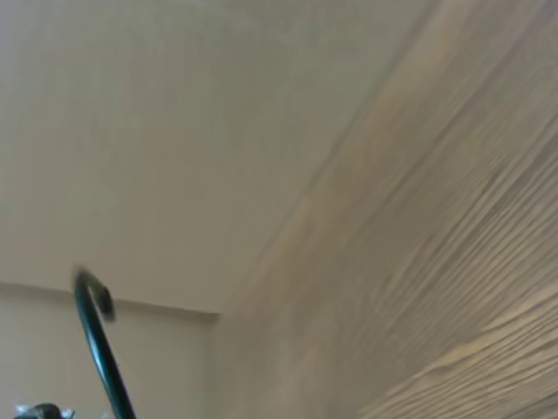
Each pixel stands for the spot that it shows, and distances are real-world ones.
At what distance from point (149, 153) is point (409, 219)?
1.301 feet

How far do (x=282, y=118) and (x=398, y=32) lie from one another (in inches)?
7.50

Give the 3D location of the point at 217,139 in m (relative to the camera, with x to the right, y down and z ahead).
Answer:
(-0.083, -0.096, 0.769)

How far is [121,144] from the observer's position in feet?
2.521

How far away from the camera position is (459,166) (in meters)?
0.512

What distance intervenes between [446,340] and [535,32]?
0.282 metres

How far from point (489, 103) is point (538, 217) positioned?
134 millimetres

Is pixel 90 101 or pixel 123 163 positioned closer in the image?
pixel 90 101

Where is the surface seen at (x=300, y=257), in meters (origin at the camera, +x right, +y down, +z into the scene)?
(0.035, 0.074, 0.821)

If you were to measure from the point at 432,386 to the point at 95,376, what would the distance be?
0.760 meters

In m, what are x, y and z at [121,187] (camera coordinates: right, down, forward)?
(-0.235, -0.031, 0.837)

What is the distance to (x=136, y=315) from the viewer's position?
3.735 feet

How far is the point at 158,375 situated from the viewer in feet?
3.563

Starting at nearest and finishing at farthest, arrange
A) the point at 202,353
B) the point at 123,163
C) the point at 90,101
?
the point at 90,101 < the point at 123,163 < the point at 202,353

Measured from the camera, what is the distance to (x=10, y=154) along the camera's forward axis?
0.775 m

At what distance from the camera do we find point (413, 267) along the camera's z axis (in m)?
0.549

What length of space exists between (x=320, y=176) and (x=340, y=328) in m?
0.248

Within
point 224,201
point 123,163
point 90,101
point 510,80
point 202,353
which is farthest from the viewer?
point 202,353

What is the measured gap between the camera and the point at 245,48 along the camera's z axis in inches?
25.89

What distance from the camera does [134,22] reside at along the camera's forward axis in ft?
2.060

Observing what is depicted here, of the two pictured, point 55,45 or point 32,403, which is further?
point 32,403

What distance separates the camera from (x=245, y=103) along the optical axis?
72.1cm
